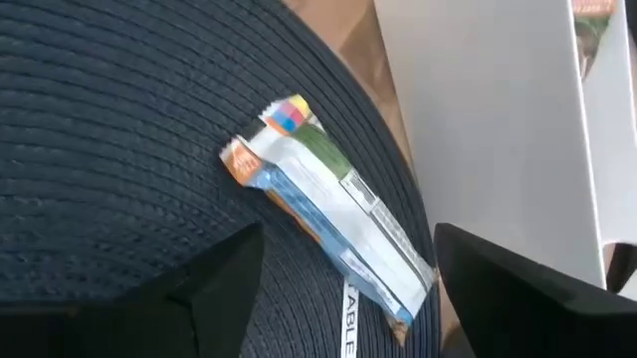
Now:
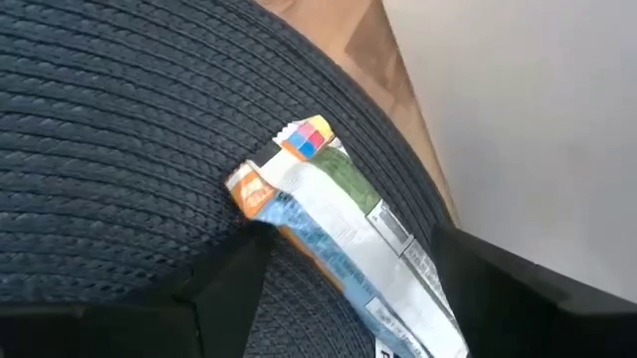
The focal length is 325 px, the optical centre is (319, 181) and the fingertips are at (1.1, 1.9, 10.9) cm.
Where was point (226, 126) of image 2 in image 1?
[221, 102]
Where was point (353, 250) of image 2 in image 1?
[328, 210]
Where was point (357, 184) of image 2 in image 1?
[332, 154]
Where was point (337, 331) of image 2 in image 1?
[311, 274]
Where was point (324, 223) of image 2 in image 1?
[304, 187]
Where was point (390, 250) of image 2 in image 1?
[360, 209]
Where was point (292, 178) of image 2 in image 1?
[276, 150]
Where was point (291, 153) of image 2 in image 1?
[274, 129]
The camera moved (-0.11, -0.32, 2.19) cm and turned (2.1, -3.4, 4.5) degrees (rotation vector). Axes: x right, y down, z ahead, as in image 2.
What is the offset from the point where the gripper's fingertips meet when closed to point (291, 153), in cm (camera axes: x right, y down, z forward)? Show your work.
Same point in image 1: (274, 129)
Lens distortion: small
With the camera's turn undone = (274, 129) rotated by (-2.1, 3.4, -4.5) degrees = (290, 144)
Disparity in y = 144 − 153 = -9 px, too small to triangulate
Depth by eye ≈ 10.2 cm
Right of the camera = (x − centre x) × depth ÷ focal length = (291 − 319) × 10.2 ÷ 325 = -0.9 cm
Down from the camera = (y − centre y) × depth ÷ focal length = (153 − 181) × 10.2 ÷ 325 = -0.9 cm
Offset = (right, down, depth) − fingertips = (-0.9, -0.9, 10.2) − (1.1, 1.9, 10.9) = (-2.0, -2.8, -0.7) cm
Between the fingers? no
